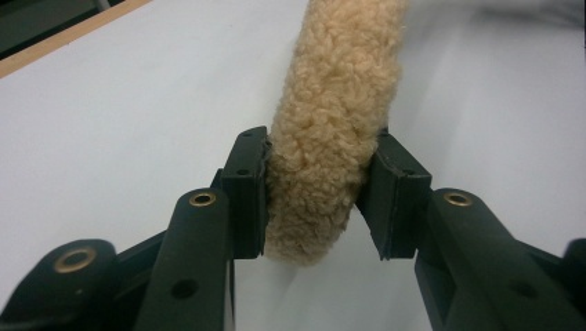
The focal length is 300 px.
- Quick one: depth of the spot at pixel 101,22?
(a) 0.27 metres (b) 0.41 metres
- (b)
- Is the spot at pixel 467,21 or is the spot at pixel 89,111 the farther one from the camera?
(a) the spot at pixel 89,111 (b) the spot at pixel 467,21
- (b)
- Tell me the distance between the camera and the spot at pixel 144,175.
(a) 0.12 metres (b) 0.21 metres (c) 0.37 metres
- (b)
- Determine whether the spot at pixel 361,177 is located at a distance greater than 0.05 metres from the camera.
(a) Yes (b) No
- (a)
